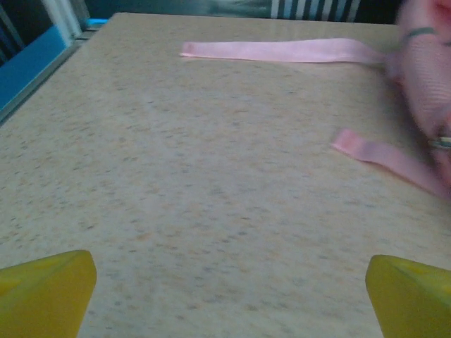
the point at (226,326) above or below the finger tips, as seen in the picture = below
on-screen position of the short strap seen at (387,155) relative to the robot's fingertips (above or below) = above
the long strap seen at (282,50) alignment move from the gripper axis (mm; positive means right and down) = [62, -50]
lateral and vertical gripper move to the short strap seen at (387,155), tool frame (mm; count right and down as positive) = [130, 20]
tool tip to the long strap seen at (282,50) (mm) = 304
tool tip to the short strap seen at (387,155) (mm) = 193
